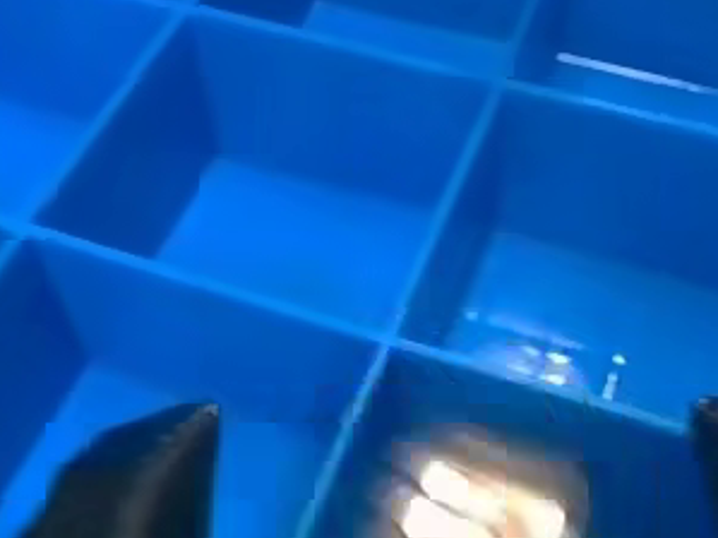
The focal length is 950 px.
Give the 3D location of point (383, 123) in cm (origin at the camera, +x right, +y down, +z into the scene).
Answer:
(0.4, -2.4, 16.3)

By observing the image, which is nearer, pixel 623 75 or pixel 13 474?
pixel 13 474

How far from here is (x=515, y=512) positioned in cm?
11.1

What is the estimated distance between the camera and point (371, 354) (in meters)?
0.12

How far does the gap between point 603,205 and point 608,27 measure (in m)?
0.04

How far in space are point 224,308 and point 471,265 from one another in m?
0.05

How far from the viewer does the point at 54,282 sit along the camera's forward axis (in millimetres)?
142

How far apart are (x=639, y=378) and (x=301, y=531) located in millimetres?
70

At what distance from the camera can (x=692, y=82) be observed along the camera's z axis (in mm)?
185

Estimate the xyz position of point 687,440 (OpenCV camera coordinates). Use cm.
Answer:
(4.0, 2.1, 11.4)

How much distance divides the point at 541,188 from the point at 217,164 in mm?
62

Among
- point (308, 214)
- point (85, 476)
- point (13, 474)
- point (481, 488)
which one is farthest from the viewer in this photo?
point (308, 214)

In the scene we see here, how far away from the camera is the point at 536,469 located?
0.380ft

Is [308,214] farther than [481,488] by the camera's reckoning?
Yes

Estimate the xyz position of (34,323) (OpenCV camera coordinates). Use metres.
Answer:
(-0.049, 0.008, 0.140)

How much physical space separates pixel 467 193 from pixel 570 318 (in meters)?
0.03

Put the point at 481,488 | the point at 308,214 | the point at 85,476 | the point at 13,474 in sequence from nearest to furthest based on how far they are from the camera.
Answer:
the point at 85,476 → the point at 481,488 → the point at 13,474 → the point at 308,214

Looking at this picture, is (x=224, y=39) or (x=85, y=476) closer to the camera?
(x=85, y=476)

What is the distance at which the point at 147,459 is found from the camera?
8.2 centimetres

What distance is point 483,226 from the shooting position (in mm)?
161

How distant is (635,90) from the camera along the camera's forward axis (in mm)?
186

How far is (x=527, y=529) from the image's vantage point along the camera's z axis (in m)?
0.11

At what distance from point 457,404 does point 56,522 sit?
6.3 centimetres
